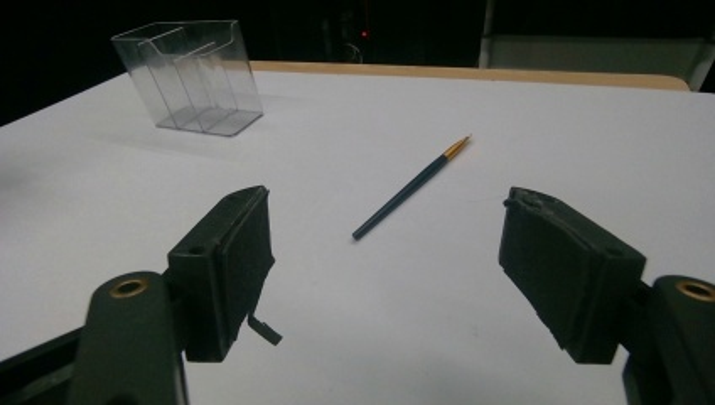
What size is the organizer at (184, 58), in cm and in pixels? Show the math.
Physical size ≈ 12.5 cm
Edge pixels: (172, 23), (203, 132)
Size in the image = √((203 - 172)² + (132 - 23)²) = 113 px
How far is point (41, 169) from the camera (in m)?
0.37
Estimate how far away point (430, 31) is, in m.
1.63
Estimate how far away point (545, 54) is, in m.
1.49
